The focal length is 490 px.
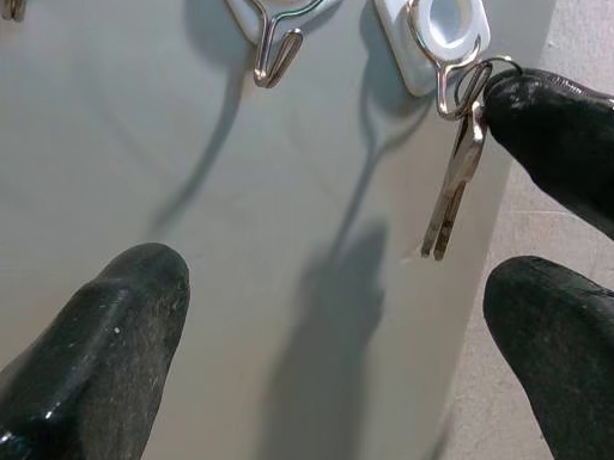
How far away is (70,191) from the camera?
0.134 metres

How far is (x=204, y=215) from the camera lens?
154 millimetres

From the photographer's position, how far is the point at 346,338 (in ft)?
0.650

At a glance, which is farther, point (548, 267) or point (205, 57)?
point (205, 57)

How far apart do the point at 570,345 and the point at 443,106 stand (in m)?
0.127

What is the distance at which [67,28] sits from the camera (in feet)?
0.405

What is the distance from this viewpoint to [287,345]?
0.605 feet

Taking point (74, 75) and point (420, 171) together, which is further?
point (420, 171)

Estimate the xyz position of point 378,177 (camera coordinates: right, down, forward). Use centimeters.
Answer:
(2.7, -2.0, 18.3)

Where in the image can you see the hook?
(444, 93)

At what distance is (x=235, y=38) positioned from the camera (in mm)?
144

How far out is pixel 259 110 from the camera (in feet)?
0.503

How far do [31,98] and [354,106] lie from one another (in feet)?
0.324

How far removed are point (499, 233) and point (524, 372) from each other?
153mm

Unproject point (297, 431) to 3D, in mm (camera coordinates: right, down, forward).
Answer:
(-4, 83, 199)

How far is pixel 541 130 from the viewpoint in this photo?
0.447 feet

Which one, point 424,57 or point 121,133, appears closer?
point 121,133

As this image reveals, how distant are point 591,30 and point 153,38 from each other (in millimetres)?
209
